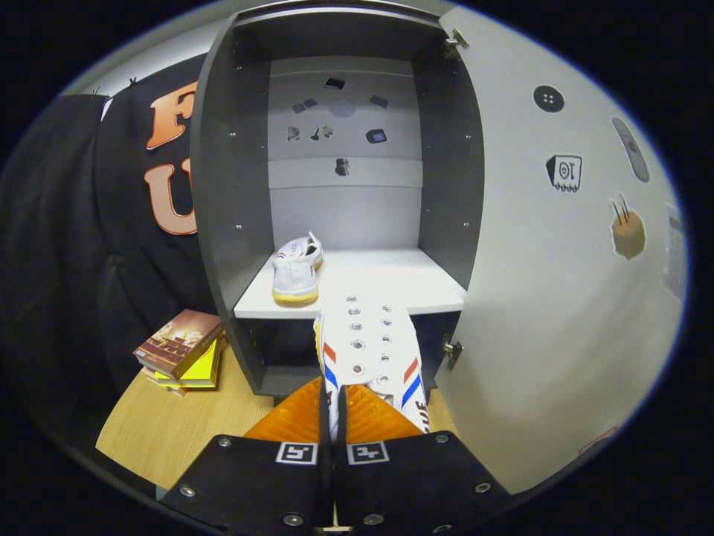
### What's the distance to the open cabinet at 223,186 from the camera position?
274 millimetres

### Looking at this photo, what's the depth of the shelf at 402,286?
391 millimetres

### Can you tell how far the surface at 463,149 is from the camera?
306 millimetres

